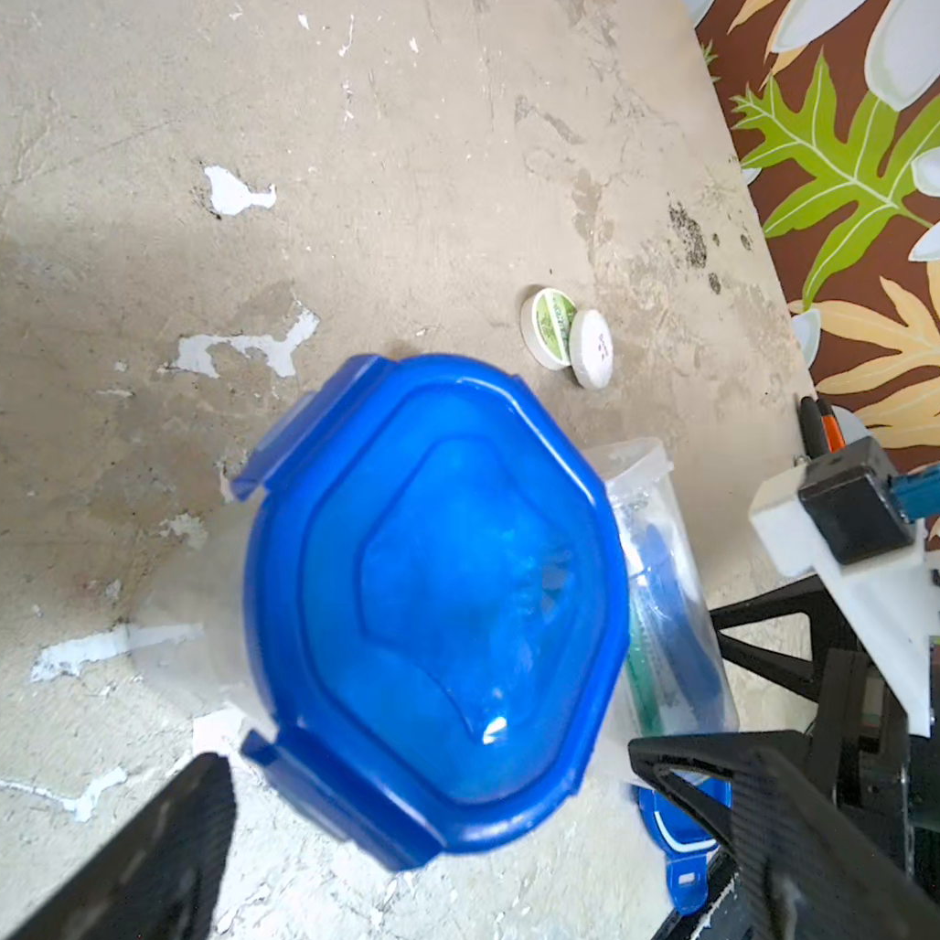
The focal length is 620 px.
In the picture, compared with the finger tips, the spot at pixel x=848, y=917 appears lower.
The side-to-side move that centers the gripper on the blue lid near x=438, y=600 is 10 mm to the left.
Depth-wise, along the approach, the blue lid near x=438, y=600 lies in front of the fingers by 23 mm.
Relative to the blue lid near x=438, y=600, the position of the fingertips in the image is lower.
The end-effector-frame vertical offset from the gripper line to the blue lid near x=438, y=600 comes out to 15 mm up.
